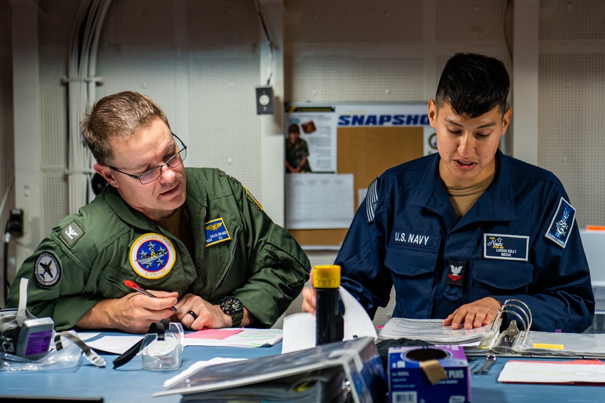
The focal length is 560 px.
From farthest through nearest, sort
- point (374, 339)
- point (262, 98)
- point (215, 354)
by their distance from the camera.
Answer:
point (262, 98), point (215, 354), point (374, 339)

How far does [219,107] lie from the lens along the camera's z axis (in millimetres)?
3541

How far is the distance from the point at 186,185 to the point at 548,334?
4.32 feet

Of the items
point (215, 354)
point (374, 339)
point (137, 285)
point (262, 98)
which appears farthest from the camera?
point (262, 98)

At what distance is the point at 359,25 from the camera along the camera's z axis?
11.5ft

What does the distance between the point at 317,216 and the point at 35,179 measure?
1815 millimetres

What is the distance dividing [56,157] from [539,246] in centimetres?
300

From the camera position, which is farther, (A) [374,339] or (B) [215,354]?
(B) [215,354]

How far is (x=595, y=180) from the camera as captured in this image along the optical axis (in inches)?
135

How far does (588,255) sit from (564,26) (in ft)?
4.75

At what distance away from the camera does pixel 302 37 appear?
3.53 meters

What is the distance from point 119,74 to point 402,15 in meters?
1.84

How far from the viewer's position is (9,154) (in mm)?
3668

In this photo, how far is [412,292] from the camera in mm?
1913

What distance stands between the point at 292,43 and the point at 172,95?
0.83m

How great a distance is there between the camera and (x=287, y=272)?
2215mm

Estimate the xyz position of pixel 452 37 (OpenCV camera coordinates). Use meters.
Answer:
(0.93, -1.02, 3.46)

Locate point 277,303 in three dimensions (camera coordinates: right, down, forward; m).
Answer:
(-0.09, 0.39, 2.12)

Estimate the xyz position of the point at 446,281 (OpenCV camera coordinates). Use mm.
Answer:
(477, 266, 1849)

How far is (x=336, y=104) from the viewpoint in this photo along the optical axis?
3.52m

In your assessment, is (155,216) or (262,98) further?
(262,98)

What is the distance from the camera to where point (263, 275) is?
213 cm

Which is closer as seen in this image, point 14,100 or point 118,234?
point 118,234
